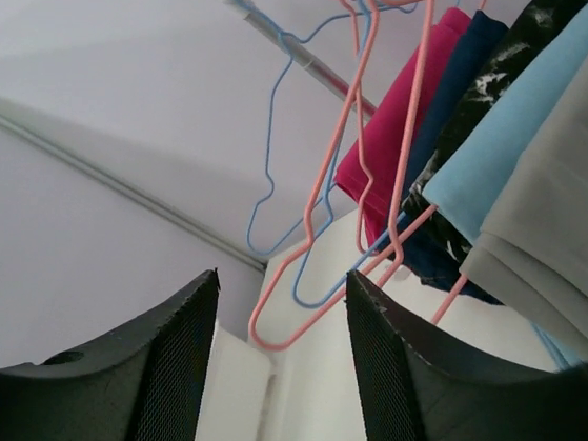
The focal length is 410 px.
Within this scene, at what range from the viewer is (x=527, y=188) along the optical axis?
0.238 m

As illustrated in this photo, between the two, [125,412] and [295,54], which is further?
[295,54]

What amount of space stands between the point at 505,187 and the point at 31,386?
10.19 inches

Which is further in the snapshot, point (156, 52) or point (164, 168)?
point (164, 168)

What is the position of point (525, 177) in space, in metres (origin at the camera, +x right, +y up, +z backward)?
(0.135, 0.025, -0.240)

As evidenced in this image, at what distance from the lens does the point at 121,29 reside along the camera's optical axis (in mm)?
720

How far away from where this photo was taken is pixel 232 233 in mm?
1139

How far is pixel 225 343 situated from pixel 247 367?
6.7cm

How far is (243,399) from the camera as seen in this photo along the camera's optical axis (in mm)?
764

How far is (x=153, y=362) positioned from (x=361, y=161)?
38.2cm

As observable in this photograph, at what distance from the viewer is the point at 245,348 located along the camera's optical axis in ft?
2.655

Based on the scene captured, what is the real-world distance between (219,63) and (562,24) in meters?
0.563

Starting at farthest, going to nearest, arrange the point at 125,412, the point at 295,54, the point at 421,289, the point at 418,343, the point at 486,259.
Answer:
the point at 421,289, the point at 295,54, the point at 486,259, the point at 418,343, the point at 125,412

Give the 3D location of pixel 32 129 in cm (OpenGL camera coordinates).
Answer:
(-62.7, 21.6, -96.8)

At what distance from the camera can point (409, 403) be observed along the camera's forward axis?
70 millimetres

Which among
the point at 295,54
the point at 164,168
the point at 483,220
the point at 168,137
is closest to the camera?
the point at 483,220

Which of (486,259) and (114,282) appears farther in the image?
(114,282)

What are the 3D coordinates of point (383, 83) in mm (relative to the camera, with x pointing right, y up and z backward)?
(154, 235, -706)

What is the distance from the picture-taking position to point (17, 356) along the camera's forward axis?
79.1 centimetres

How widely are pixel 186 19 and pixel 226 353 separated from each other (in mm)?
596

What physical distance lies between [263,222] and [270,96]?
395 mm

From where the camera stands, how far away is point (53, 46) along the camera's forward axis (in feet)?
2.547

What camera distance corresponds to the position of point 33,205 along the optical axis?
0.916 metres
